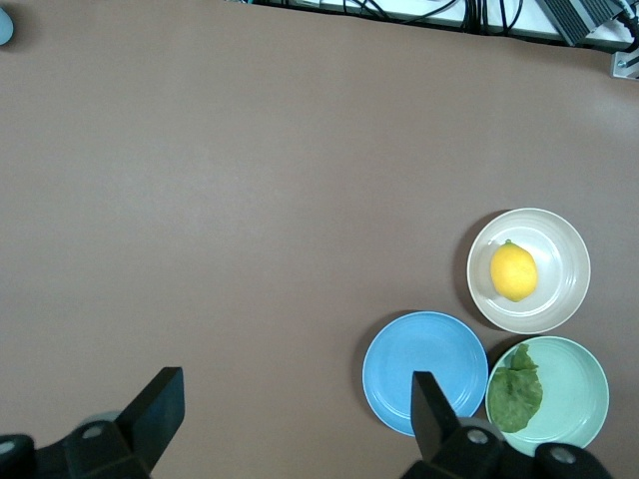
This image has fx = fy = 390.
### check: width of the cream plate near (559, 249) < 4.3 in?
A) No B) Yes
A

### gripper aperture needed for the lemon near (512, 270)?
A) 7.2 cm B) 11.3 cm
A

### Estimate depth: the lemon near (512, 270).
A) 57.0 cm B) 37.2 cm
A

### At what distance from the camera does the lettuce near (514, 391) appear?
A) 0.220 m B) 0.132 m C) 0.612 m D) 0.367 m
C

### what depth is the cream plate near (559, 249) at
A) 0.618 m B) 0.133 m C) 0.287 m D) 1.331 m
A

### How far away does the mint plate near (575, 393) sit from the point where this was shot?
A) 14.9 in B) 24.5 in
B

